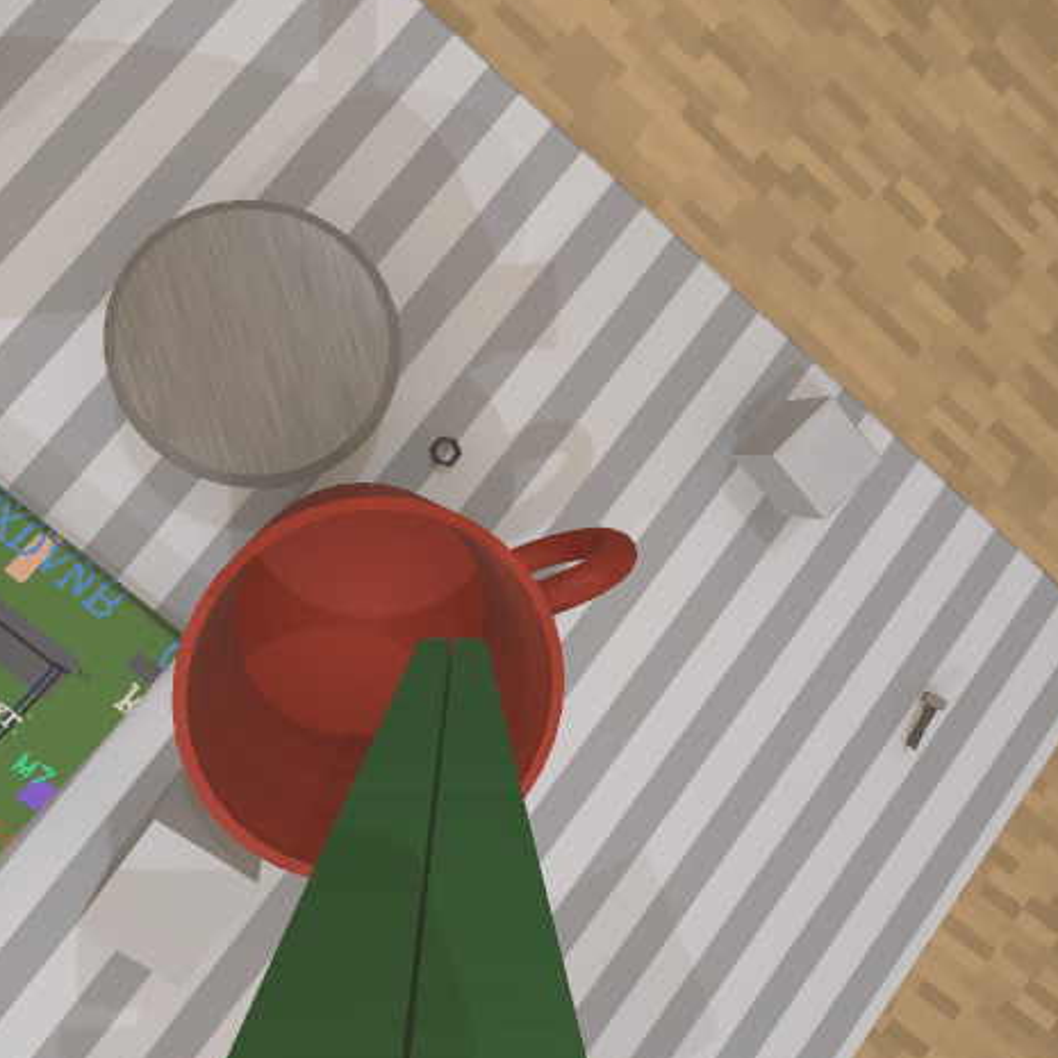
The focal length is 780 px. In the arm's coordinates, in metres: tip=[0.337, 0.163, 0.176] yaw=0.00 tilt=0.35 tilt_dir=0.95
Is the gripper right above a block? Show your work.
Block: pixel (171, 886)
Going straight down, the gripper lands at: (408, 576)
Gap right in the image ≈ -0.072 m
Gap up in the image ≈ -0.081 m
Image right, in the arm's axes = (cos(yaw), sin(yaw)) = (cos(0.00), sin(0.00)) = (1.000, 0.000)
Image up, in the arm's axes = (-sin(yaw), cos(yaw)) = (0.000, 1.000)
Move = gap right * image right + gap up * image up = -0.072 * (1.000, 0.000) + (-0.081) * (0.000, 1.000) = (-0.072, -0.081) m
Goal = tip + move = (0.337, 0.163) + (-0.072, -0.081) = (0.265, 0.082) m
Length of the move = sqrt((-0.072)^2 + (-0.081)^2) = 0.108 m
Lined up (within 0.02 m)? 0.108 >= 0.02, so no
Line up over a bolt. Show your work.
Bolt: pixel (927, 717)
Going straight down, the gripper lands at: (408, 576)
Gap right in the image ≈ 0.201 m
Gap up in the image ≈ -0.063 m
Image right, in the arm's axes = (cos(yaw), sin(yaw)) = (cos(0.00), sin(0.00)) = (1.000, 0.000)
Image up, in the arm's axes = (-sin(yaw), cos(yaw)) = (0.000, 1.000)
Move = gap right * image right + gap up * image up = 0.201 * (1.000, 0.000) + (-0.063) * (0.000, 1.000) = (0.201, -0.063) m
Goal = tip + move = (0.337, 0.163) + (0.201, -0.063) = (0.538, 0.100) m
Length of the move = sqrt(0.201^2 + (-0.063)^2) = 0.211 m
Lined up before the move (within 0.02 m)? 0.211 >= 0.02, so no
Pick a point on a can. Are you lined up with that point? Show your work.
Can: pixel (251, 344)
Going straight down, the gripper lands at: (408, 576)
Gap right in the image ≈ -0.048 m
Gap up in the image ≈ 0.074 m
Image right, in the arm's axes = (cos(yaw), sin(yaw)) = (cos(0.00), sin(0.00)) = (1.000, 0.000)
Image up, in the arm's axes = (-sin(yaw), cos(yaw)) = (0.000, 1.000)
Move = gap right * image right + gap up * image up = -0.048 * (1.000, 0.000) + 0.074 * (0.000, 1.000) = (-0.048, 0.074) m
Goal = tip + move = (0.337, 0.163) + (-0.048, 0.074) = (0.289, 0.237) m
Length of the move = sqrt((-0.048)^2 + 0.074^2) = 0.088 m
Lined up (within 0.02 m)? 0.088 >= 0.02, so no
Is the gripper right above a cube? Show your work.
Cube: pixel (808, 458)
Going straight down, the gripper lands at: (408, 576)
Gap right in the image ≈ 0.134 m
Gap up in the image ≈ 0.039 m
Image right, in the arm's axes = (cos(yaw), sin(yaw)) = (cos(0.00), sin(0.00)) = (1.000, 0.000)
Image up, in the arm's axes = (-sin(yaw), cos(yaw)) = (0.000, 1.000)
Move = gap right * image right + gap up * image up = 0.134 * (1.000, 0.000) + 0.039 * (0.000, 1.000) = (0.134, 0.039) m
Goal = tip + move = (0.337, 0.163) + (0.134, 0.039) = (0.471, 0.202) m
Length of the move = sqrt(0.134^2 + 0.039^2) = 0.140 m
Lined up (within 0.02 m)? 0.140 >= 0.02, so no
